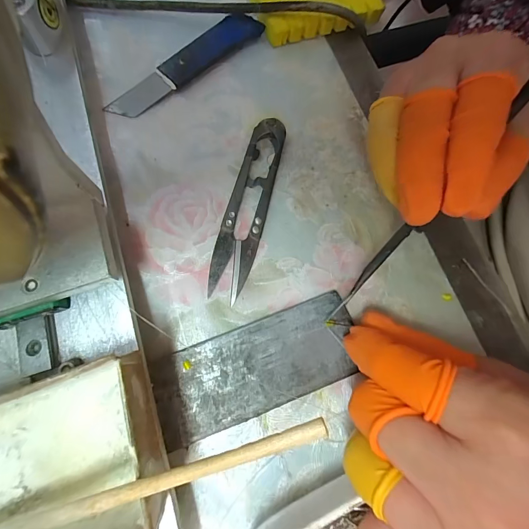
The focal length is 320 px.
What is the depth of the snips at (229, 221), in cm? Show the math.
Edges: (281, 122), (230, 303)
True size ≈ 10.1 cm
Size in the image = √((281 − 230)² + (303 − 122)²) = 188 px
Depth = focal length × true size ÷ size in the image = 320 × 10.1 ÷ 188 = 17.2 cm
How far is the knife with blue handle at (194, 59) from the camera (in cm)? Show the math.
Edges: (110, 113), (254, 18)
True size ≈ 10.8 cm
Size in the image = √((254 − 110)² + (113 − 18)²) = 173 px
Depth = focal length × true size ÷ size in the image = 320 × 10.8 ÷ 173 = 20.0 cm
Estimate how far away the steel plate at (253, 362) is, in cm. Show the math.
Edges: (157, 408), (340, 335)
True size ≈ 9.3 cm
Size in the image = √((340 − 157)² + (408 − 335)²) = 197 px
Depth = focal length × true size ÷ size in the image = 320 × 9.3 ÷ 197 = 15.1 cm
